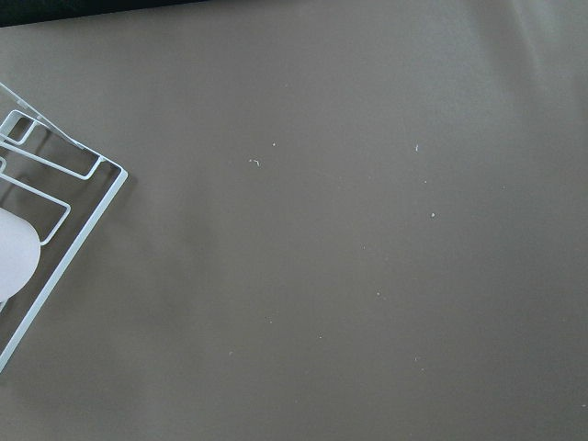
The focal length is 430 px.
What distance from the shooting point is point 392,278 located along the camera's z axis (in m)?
0.409

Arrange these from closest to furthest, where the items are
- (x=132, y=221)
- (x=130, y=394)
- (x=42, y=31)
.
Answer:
(x=130, y=394)
(x=132, y=221)
(x=42, y=31)

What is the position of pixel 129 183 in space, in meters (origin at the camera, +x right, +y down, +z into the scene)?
(-0.162, -0.039, 0.418)

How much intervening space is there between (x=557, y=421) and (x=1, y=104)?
61.7cm

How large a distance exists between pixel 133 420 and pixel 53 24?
1.332 feet

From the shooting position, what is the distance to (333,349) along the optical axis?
1.293 feet

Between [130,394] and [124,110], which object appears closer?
[130,394]

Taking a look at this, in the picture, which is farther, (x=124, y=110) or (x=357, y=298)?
(x=124, y=110)

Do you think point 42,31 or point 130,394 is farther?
point 42,31

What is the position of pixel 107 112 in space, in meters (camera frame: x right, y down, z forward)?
(-0.189, -0.112, 0.431)

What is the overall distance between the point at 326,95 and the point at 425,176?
5.19 inches

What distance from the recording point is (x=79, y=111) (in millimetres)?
431

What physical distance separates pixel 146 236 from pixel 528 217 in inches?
14.78

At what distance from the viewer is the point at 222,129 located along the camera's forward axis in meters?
0.432

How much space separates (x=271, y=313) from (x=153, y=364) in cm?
11.5

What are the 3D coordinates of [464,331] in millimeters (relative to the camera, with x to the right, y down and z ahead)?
(160, 102, 401)

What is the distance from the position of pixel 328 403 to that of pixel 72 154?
34.1 centimetres

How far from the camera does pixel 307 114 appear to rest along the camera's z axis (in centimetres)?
43.8

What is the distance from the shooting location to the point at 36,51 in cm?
44.2

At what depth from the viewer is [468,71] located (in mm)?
454

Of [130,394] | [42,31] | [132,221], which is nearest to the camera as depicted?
[130,394]

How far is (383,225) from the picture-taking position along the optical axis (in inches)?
16.47

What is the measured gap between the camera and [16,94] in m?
0.432
